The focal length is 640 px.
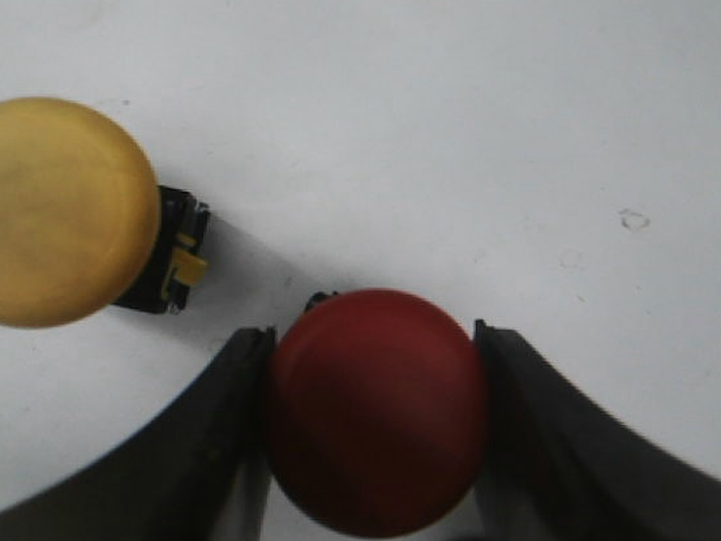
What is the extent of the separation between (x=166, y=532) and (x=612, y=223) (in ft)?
0.544

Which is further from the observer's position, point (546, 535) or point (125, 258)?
point (125, 258)

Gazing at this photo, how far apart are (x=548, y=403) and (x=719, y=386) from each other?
0.130 m

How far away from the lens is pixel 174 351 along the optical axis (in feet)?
0.587

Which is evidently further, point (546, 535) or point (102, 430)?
point (102, 430)

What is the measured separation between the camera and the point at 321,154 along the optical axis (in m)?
0.186

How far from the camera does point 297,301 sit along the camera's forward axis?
183 mm

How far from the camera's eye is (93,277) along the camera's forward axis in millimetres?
105

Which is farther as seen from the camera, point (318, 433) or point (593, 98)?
point (593, 98)

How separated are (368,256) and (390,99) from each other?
48 millimetres

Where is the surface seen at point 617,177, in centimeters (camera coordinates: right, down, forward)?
(7.9, -2.8, 19.5)

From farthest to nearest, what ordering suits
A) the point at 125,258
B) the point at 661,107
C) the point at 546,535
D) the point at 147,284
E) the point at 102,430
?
the point at 661,107, the point at 102,430, the point at 147,284, the point at 125,258, the point at 546,535

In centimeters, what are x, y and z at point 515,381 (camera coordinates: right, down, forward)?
(2.4, 1.7, 9.9)

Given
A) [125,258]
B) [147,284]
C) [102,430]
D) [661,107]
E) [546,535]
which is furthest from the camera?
[661,107]

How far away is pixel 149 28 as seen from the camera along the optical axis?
7.19 inches

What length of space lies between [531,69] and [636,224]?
5.7 centimetres

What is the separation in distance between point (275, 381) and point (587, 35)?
153 mm

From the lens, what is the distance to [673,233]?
19.5 centimetres

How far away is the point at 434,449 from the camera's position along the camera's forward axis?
0.343 feet

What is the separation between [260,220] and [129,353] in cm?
5.0

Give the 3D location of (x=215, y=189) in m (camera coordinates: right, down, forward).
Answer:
(-0.041, -0.023, 0.182)

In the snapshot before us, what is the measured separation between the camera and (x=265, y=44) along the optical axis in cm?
18.6

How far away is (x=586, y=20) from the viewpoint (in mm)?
196
